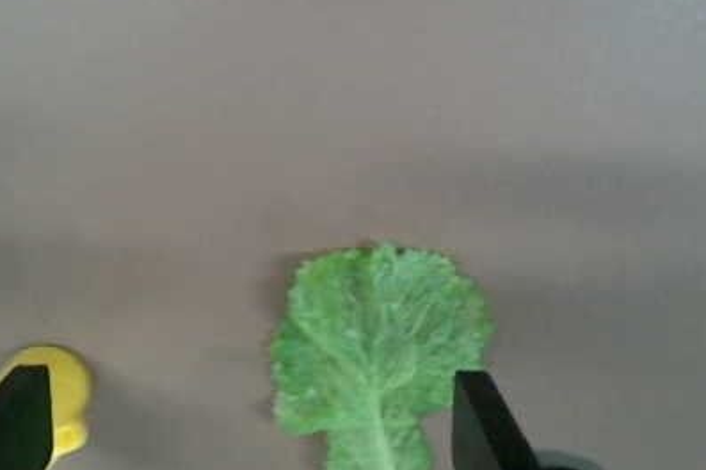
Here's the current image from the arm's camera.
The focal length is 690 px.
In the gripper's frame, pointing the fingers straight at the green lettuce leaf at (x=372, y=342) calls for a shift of 48 mm right and 70 mm down.
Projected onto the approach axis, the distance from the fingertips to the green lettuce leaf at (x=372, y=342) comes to 188 mm.
